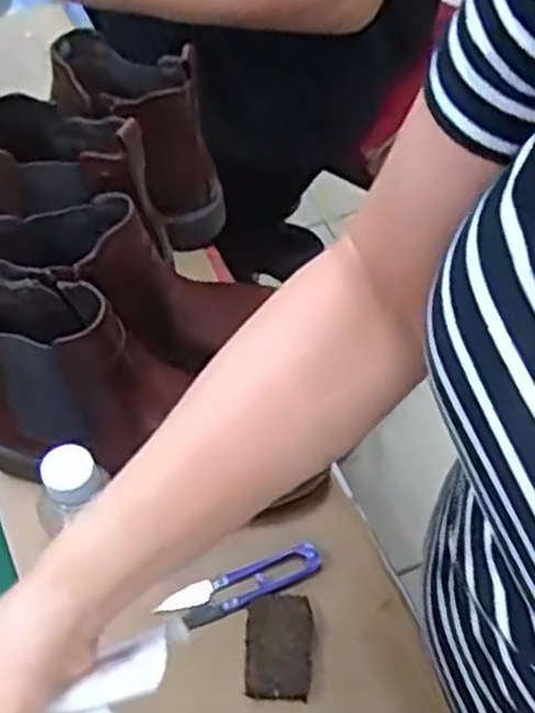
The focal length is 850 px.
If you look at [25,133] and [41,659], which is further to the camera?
[25,133]

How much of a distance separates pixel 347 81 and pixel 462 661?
0.648 m

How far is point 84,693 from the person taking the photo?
0.366 metres

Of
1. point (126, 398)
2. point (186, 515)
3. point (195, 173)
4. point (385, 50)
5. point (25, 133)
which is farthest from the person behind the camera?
point (385, 50)

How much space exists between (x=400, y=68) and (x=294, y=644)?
25.34 inches

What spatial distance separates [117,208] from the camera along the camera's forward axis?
59.9 centimetres

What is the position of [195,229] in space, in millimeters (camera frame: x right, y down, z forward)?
(-65, -110, 764)

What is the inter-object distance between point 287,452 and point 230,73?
50.6cm

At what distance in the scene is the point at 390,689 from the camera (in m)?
0.561

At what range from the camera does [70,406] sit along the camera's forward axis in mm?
546

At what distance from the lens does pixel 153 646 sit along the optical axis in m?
0.388

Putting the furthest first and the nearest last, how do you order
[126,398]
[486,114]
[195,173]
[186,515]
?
[195,173], [126,398], [186,515], [486,114]

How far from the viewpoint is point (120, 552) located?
359 mm

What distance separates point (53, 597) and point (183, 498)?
7.2cm

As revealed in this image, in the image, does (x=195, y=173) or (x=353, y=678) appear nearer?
(x=353, y=678)

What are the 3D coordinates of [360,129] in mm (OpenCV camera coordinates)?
(97, -237, 947)

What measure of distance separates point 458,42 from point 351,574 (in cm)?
37.5

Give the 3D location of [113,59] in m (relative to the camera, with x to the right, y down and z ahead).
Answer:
(-0.124, -0.231, 0.697)

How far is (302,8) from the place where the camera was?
0.680 metres

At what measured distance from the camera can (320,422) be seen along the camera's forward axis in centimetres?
40.6

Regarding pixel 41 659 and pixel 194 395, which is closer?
pixel 41 659

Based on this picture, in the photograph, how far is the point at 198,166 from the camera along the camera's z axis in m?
0.737

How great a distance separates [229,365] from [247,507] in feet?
0.226
